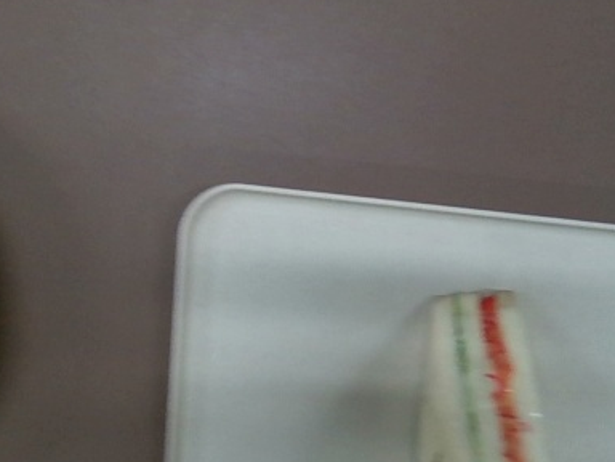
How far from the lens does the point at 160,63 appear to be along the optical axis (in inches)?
14.63

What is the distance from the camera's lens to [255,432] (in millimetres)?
392

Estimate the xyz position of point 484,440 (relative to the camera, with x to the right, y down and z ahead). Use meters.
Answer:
(0.091, 0.107, 0.309)

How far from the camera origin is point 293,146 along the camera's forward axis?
374 mm

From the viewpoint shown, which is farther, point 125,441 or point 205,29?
point 125,441

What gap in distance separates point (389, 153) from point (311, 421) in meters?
0.174

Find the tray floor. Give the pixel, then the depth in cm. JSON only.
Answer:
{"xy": [301, 385], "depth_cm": 38.8}

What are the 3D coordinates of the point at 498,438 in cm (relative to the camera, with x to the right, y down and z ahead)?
(9.7, 10.6, 30.7)

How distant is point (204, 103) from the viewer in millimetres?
373

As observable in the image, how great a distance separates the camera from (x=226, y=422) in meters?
0.391

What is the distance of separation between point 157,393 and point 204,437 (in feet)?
0.135

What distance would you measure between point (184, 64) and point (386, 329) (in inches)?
7.80

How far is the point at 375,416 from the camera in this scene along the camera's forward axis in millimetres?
389

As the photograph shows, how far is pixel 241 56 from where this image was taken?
0.370 meters

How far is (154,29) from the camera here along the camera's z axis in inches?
14.56

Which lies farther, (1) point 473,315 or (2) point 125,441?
(2) point 125,441

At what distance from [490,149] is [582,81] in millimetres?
63
